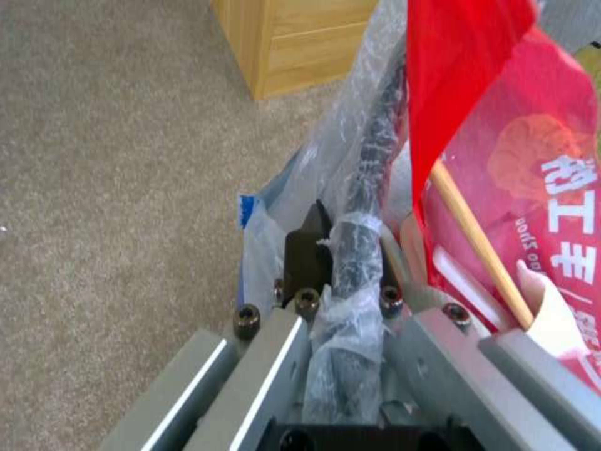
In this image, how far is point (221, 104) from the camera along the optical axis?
1.652 feet

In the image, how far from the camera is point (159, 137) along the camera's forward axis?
0.450 meters

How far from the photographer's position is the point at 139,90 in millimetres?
475

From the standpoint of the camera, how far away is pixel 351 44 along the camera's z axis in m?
0.554

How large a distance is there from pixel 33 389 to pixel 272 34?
1.418 ft

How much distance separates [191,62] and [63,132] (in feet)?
0.690

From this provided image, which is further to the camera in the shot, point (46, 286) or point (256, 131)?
point (256, 131)

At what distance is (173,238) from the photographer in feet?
1.292

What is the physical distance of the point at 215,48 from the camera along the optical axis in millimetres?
550

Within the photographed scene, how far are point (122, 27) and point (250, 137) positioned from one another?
0.887ft

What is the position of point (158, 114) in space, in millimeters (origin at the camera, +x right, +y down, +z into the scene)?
(-217, -128, 465)

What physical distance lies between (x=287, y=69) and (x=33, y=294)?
0.414 meters

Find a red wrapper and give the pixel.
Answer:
[501,124]

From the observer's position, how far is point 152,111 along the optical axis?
0.465 meters

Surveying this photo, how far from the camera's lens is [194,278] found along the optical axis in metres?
0.381

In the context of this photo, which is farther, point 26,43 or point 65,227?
point 26,43

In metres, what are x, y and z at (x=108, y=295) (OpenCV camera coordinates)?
(-0.220, 0.060, 0.348)
